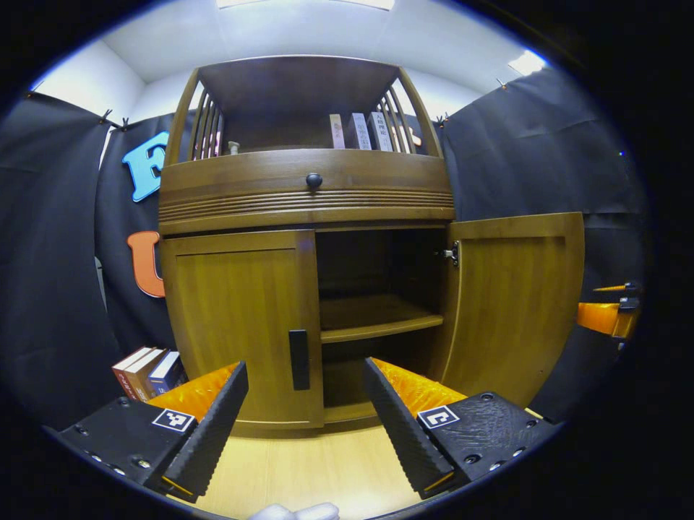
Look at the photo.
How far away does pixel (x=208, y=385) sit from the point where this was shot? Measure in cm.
about 9.4 centimeters
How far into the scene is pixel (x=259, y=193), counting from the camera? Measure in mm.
about 347 millimeters
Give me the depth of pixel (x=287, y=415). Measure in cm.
about 39.7 centimeters
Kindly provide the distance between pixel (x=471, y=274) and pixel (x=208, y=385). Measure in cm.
about 43.2 centimeters
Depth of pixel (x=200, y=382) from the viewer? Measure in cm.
about 9.4 centimeters
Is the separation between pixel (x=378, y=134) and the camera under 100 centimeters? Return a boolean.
true
